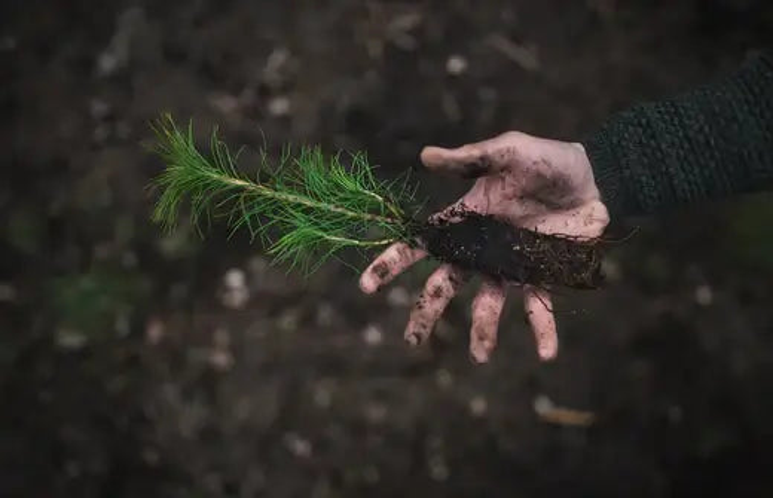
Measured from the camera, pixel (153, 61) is one hundred centimetres away.
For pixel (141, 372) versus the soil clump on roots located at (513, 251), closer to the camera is the soil clump on roots located at (513, 251).
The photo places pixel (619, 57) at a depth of one hundred one centimetres.
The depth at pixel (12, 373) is one hundred centimetres.
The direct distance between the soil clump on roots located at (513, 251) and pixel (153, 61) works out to forty-one centimetres.
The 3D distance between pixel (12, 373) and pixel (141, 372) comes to eleven centimetres.
